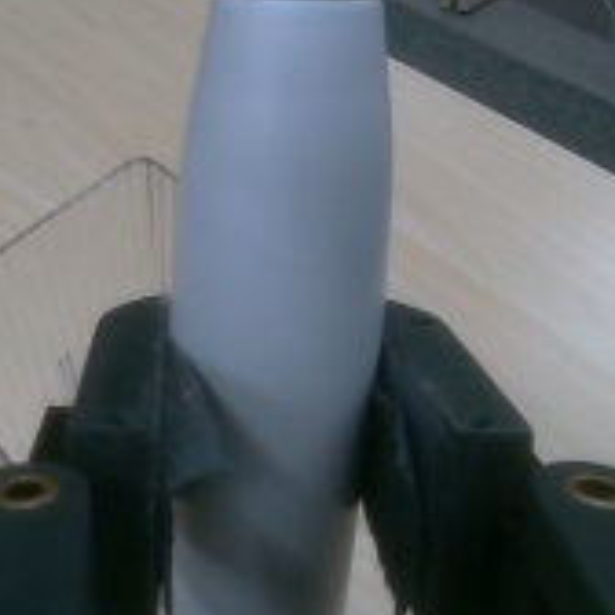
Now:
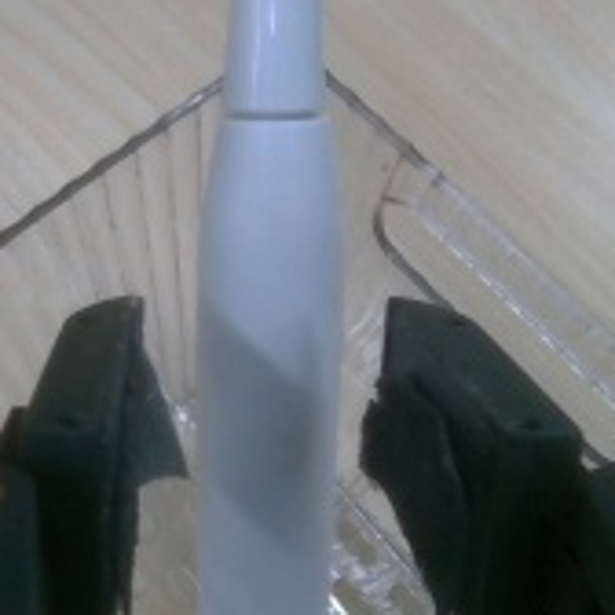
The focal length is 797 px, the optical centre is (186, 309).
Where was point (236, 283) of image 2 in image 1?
moved
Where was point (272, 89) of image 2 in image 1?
moved
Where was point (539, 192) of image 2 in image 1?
hidden
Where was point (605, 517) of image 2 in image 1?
on the gripper
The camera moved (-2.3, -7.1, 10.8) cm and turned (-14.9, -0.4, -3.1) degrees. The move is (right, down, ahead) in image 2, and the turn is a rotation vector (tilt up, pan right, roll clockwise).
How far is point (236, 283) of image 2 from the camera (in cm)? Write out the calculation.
Match in image 1: it moved, so can't triangulate
Estimated depth ≈ 11.3 cm
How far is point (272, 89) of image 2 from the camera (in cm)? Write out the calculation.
Match in image 1: it moved, so can't triangulate
Estimated depth ≈ 9.6 cm
